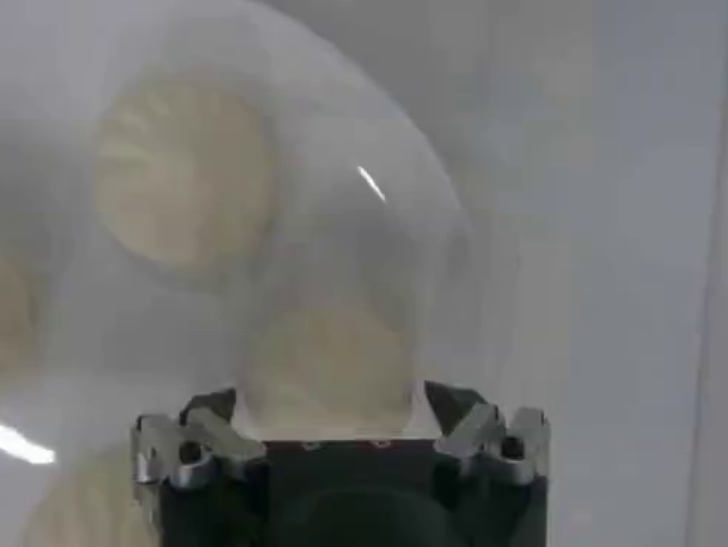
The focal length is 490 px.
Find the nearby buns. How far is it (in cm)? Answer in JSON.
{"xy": [184, 168], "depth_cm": 22.0}
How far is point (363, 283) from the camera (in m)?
0.242
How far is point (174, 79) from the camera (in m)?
0.214
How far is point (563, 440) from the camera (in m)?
0.280
